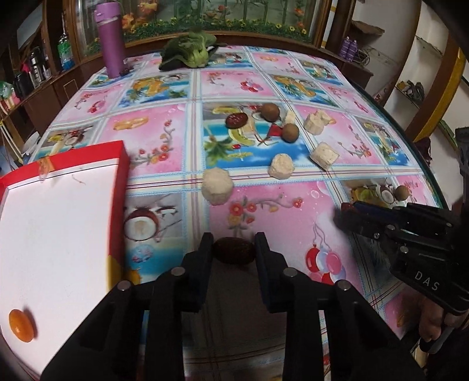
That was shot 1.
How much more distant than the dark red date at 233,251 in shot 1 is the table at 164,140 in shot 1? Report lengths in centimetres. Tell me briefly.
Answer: About 7.8 cm.
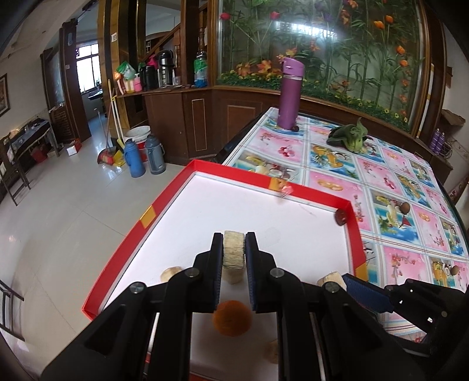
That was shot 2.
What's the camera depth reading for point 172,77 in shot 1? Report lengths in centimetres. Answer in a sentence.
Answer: I'd estimate 29.0 cm.
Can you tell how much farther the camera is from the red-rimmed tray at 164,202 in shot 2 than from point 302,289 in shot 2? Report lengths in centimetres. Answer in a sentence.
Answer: The red-rimmed tray at 164,202 in shot 2 sits 15.6 cm further back.
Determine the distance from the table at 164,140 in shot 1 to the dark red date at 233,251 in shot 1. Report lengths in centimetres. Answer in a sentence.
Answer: My estimate is 14.6 cm.
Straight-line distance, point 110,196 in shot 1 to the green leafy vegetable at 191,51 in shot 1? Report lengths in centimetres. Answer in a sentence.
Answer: It comes to 32.6 cm.
